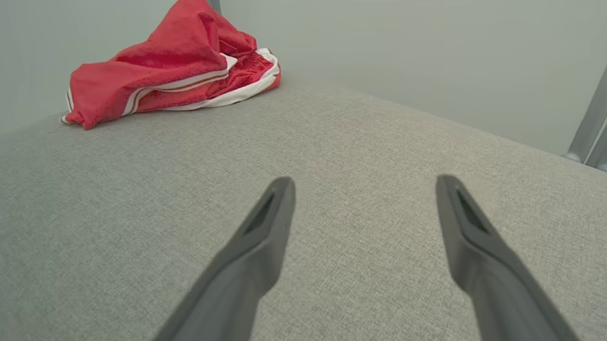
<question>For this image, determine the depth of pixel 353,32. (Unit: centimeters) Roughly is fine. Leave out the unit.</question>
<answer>81</answer>
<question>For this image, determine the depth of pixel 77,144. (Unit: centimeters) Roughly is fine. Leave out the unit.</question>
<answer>41</answer>
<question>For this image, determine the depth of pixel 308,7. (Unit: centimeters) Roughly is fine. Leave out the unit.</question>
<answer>86</answer>
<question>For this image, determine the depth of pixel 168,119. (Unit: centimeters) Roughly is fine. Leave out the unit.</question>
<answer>44</answer>
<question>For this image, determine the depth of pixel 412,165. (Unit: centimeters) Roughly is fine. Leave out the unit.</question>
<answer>35</answer>
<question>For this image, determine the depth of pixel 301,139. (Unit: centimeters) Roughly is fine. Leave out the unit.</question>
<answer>39</answer>
